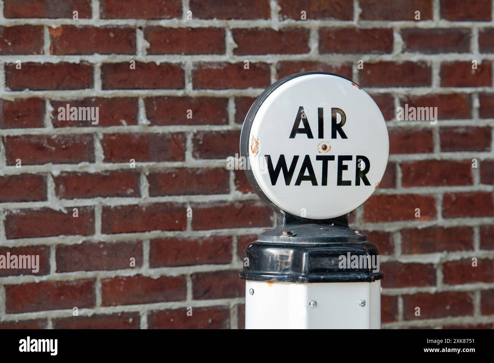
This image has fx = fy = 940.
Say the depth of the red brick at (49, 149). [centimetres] Looks like 213.3 cm.
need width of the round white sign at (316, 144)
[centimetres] About 26.3 cm.
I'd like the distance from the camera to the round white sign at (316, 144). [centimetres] 166.7 cm, roughly.
